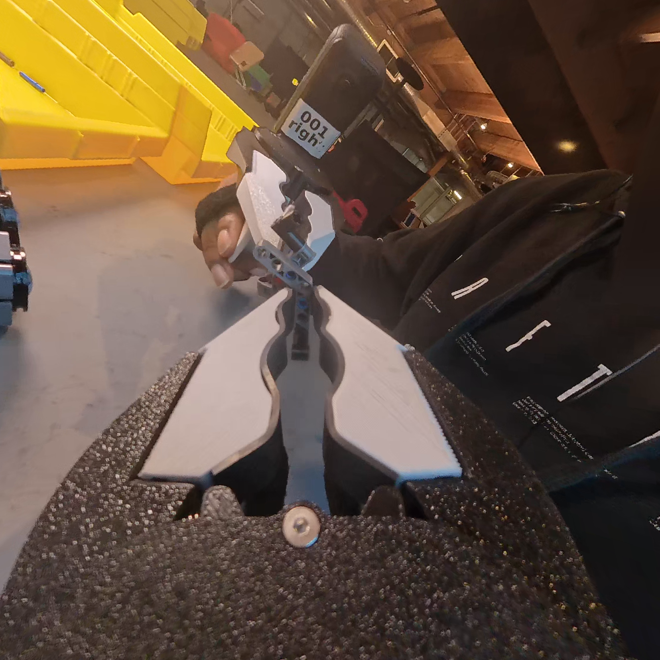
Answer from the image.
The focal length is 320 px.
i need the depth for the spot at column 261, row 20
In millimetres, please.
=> ~4029mm
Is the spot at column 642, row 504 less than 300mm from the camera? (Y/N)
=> Y
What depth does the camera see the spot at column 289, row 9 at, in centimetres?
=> ~423.3cm
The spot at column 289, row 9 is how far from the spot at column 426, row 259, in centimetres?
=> ~578.8cm
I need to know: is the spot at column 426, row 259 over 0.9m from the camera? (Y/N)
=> N
